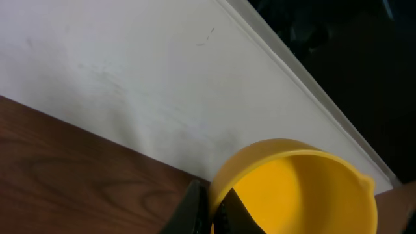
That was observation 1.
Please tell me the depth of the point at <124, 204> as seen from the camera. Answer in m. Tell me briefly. Roughly 0.405 m from the viewpoint.
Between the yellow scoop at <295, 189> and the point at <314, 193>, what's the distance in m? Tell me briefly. About 0.009 m apart.
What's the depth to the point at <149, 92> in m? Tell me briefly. Estimated at 0.378 m.
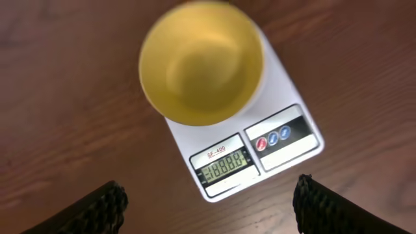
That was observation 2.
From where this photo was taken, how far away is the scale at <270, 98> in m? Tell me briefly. Close to 0.244 m.
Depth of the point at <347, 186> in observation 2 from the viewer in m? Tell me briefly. 0.240 m from the camera.
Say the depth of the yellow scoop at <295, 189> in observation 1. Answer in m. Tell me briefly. About 0.105 m from the camera.
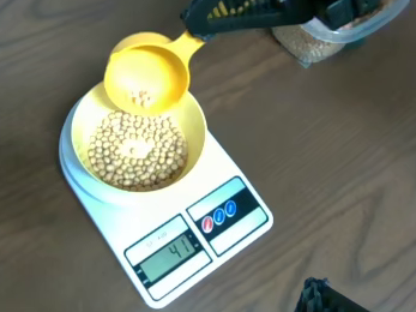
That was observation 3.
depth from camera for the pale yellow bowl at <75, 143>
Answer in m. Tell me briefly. Approximately 0.330 m.
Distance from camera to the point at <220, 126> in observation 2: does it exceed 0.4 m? no
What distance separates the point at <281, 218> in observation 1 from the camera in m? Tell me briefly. 0.109 m from the camera.
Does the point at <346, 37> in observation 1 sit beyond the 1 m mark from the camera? no
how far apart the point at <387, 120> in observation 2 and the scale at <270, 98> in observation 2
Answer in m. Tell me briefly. Somewhere around 0.136 m.
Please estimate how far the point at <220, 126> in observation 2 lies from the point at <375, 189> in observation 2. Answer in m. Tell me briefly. Roughly 0.188 m in a straight line.
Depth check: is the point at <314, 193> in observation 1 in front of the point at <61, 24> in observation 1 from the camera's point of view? yes
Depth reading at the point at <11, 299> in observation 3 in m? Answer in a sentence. I'd estimate 0.333 m.
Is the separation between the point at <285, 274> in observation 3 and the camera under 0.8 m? yes
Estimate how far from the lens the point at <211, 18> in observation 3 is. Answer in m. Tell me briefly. Close to 0.267 m.
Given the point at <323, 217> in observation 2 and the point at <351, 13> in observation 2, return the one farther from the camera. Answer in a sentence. The more distant is the point at <351, 13> in observation 2.
